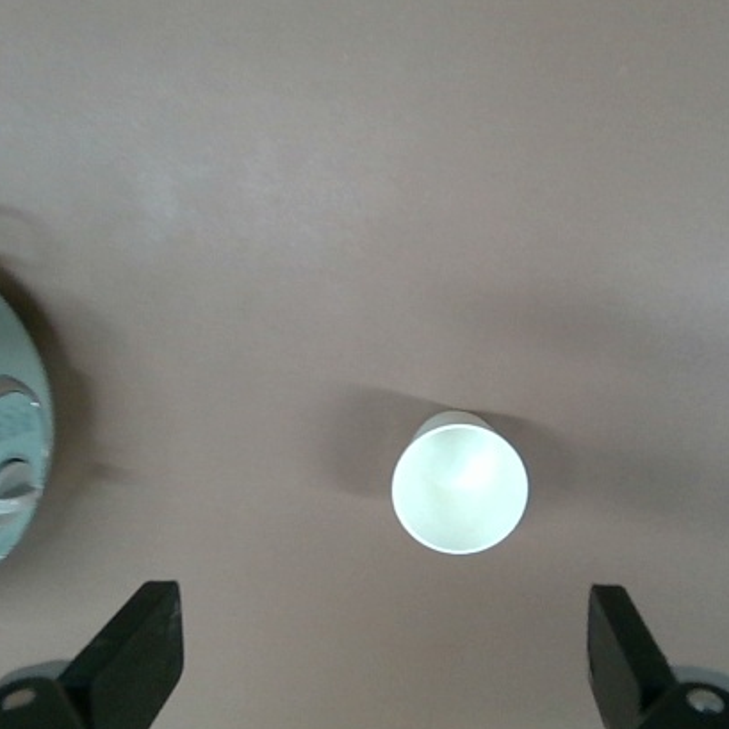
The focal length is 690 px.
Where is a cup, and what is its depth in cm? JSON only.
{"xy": [460, 485], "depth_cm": 41.1}
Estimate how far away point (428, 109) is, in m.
0.440
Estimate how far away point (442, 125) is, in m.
0.442
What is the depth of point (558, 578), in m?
0.490
